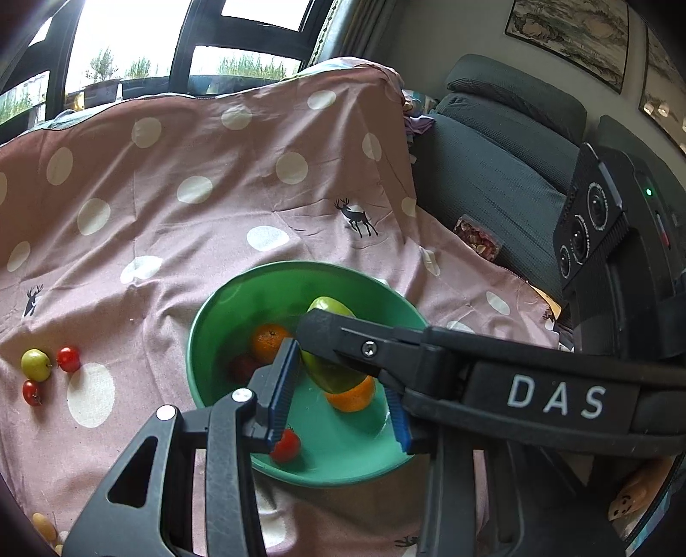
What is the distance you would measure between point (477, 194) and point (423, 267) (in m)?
0.31

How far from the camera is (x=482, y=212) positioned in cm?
57.8

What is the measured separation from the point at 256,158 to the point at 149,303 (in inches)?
14.40

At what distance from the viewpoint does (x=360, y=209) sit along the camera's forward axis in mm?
523

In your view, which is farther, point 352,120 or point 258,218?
point 352,120

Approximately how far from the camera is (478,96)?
682 mm

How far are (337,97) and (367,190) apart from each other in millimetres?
236

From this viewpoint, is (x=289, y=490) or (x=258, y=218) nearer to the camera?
(x=289, y=490)

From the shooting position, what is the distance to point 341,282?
270 millimetres

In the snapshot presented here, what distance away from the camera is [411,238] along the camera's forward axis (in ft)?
1.84

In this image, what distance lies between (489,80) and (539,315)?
2.625 feet

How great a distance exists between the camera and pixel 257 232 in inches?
15.61

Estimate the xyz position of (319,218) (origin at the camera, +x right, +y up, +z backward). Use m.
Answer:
(-0.046, 0.116, -0.483)

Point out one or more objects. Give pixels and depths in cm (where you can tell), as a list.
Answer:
- green bowl (197, 326): 16.8 cm
- small yellowish fruit (43, 525)
- snack packet (476, 240): 54.7 cm
- cherry tomato (285, 446): 16.6 cm
- pink dotted cloth (193, 240): 33.5 cm
- green mango (331, 368)

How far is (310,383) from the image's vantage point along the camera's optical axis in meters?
0.24

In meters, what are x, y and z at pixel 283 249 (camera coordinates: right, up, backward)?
(-0.087, 0.044, -0.368)

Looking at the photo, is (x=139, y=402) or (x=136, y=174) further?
(x=136, y=174)

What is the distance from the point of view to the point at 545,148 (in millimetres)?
567
